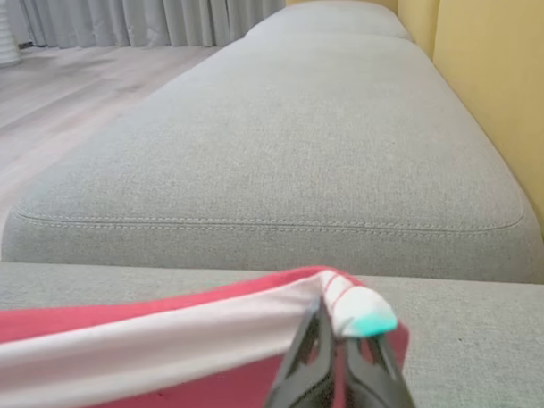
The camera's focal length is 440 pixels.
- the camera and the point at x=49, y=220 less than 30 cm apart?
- Nope
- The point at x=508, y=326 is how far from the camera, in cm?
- 21.3 cm
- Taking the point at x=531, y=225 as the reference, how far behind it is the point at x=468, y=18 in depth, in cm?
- 50.4 cm
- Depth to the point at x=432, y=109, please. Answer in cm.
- 64.0 cm
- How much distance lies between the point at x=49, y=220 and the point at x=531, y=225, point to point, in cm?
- 46.7 cm
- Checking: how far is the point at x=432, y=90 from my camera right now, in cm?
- 74.3 cm
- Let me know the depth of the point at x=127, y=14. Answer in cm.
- 356.3 cm
